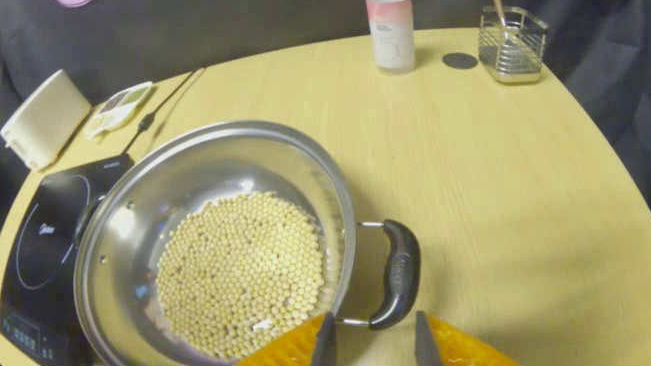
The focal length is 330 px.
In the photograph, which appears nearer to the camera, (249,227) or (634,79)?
(249,227)

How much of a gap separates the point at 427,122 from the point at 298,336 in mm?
293

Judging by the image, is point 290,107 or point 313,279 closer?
point 313,279

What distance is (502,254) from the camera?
8.62 inches

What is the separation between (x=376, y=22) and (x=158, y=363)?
1.532ft

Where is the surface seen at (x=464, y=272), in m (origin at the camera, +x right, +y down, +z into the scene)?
(0.104, 0.078, 0.218)

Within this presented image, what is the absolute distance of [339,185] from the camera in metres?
0.217

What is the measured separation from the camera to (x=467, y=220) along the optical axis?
0.813ft

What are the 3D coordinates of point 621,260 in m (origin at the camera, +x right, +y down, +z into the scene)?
(0.246, 0.075, 0.177)

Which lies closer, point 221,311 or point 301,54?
point 221,311

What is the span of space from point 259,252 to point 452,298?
0.165 metres

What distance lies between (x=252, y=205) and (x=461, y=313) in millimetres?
215

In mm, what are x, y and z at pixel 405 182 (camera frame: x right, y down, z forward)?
(74, -1, 289)

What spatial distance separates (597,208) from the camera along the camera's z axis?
0.216 meters

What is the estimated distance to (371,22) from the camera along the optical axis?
0.369 meters

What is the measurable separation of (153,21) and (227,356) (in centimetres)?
62.5

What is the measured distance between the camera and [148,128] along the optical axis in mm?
475

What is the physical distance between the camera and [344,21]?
50.6 cm

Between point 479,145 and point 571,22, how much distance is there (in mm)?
483

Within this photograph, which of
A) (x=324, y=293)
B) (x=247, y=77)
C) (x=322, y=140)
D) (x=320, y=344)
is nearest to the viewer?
(x=320, y=344)

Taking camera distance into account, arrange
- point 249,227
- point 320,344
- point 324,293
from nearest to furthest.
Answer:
1. point 320,344
2. point 324,293
3. point 249,227

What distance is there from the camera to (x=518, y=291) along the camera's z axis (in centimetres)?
19.6

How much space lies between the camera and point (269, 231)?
0.934 ft
